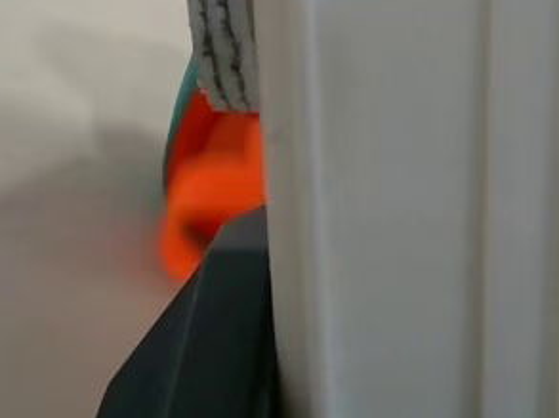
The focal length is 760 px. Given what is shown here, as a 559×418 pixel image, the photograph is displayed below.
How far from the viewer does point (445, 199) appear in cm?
6.0

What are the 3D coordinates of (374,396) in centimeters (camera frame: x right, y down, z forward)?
(0.8, 1.5, 6.1)

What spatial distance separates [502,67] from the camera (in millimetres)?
58

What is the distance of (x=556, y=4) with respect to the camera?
0.189 feet

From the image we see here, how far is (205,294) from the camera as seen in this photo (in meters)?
0.072

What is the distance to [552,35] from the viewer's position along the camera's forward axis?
5.8cm

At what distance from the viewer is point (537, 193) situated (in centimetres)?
5.8

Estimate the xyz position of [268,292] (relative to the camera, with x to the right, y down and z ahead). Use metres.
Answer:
(-0.001, 0.008, 0.072)

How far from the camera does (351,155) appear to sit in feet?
0.198

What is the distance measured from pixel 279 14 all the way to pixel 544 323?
0.107 feet

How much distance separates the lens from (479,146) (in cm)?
5.9

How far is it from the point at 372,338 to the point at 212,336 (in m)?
0.014

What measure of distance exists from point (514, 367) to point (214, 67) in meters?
0.038

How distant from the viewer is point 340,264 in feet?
0.198

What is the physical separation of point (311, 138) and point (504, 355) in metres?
0.023

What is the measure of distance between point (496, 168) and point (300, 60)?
0.018 meters

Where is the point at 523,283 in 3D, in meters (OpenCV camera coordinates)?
(0.019, 0.006, 0.059)
